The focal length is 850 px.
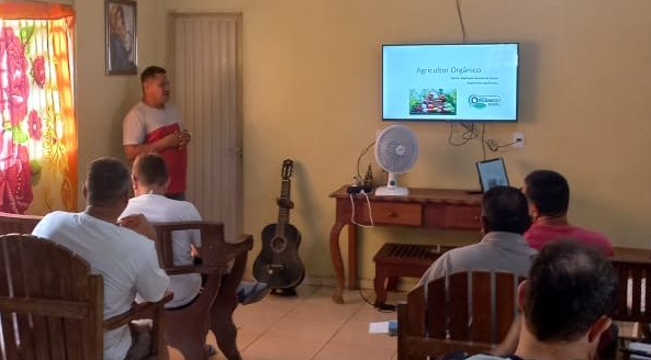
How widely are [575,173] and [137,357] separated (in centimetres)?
353

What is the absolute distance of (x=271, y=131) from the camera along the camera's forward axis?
617 cm

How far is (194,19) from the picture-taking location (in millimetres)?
6226

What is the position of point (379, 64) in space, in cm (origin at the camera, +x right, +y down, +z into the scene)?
(37, -81, 591)

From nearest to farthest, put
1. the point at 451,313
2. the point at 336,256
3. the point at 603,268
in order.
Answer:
the point at 603,268
the point at 451,313
the point at 336,256

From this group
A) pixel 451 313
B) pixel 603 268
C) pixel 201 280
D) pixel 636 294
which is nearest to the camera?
pixel 603 268

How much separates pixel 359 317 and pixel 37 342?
9.21ft

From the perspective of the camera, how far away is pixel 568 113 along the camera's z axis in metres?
5.67

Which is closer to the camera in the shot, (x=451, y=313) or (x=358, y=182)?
(x=451, y=313)

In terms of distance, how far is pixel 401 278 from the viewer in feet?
19.5

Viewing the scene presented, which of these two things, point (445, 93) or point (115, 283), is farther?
point (445, 93)

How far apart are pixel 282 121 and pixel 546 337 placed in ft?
14.8

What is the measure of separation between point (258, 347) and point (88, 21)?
228 centimetres

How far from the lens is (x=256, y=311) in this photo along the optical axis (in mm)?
5458

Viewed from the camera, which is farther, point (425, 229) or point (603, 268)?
point (425, 229)

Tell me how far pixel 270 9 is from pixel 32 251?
362cm

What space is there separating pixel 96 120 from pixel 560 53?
306 cm

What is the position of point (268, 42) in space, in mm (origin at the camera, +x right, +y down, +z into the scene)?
(-414, -995, 6082)

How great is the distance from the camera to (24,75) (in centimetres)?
452

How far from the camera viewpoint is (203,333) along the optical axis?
12.8 ft

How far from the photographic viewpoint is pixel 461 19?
5748 mm

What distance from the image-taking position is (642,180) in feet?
18.4

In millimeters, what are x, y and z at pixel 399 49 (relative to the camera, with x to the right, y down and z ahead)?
(497, -886, 5775)
